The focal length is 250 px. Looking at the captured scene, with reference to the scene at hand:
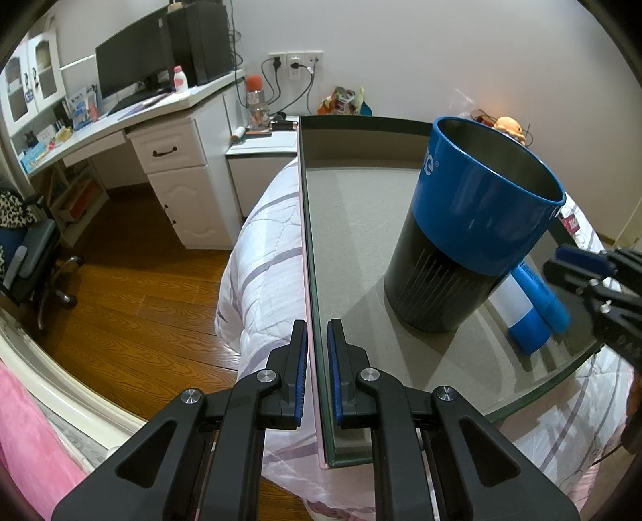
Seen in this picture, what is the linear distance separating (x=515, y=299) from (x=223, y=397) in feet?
0.69

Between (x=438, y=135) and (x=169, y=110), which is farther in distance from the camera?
(x=169, y=110)

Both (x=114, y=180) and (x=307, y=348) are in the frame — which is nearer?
(x=307, y=348)

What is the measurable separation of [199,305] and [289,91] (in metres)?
1.04

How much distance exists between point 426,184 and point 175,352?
1.00m

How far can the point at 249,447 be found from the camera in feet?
0.15

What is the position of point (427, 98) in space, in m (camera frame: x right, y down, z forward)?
(0.531, -0.773, 0.882)

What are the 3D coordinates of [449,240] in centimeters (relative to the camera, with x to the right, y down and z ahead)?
(5.0, -0.8, 8.2)

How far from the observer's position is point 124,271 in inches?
41.30

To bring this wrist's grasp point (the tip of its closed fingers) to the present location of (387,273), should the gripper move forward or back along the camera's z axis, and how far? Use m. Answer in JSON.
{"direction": "forward", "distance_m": 0.025}

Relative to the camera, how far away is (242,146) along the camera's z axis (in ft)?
2.88

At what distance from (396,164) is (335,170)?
74 mm

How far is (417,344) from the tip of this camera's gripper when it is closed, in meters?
0.06

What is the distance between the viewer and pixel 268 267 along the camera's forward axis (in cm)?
17.9

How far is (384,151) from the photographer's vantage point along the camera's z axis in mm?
253

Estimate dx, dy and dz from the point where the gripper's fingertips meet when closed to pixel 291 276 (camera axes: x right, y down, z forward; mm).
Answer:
(-16, -26, 40)

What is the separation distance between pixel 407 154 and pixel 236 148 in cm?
81.5

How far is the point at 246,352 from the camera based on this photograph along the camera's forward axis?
157 millimetres

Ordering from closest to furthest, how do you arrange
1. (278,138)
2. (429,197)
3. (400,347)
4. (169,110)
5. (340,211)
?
(429,197)
(400,347)
(340,211)
(169,110)
(278,138)

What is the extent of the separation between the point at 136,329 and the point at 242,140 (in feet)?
3.07

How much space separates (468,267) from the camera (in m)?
0.08

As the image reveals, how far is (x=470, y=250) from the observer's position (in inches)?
3.02

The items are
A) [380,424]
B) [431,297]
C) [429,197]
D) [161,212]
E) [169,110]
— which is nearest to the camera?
[380,424]

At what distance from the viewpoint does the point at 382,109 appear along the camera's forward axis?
0.97 m

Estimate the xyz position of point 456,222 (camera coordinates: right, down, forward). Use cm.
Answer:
(4.9, -1.4, 7.5)

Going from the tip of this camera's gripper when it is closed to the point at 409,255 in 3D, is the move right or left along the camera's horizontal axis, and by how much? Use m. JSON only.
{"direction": "right", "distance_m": 0.045}
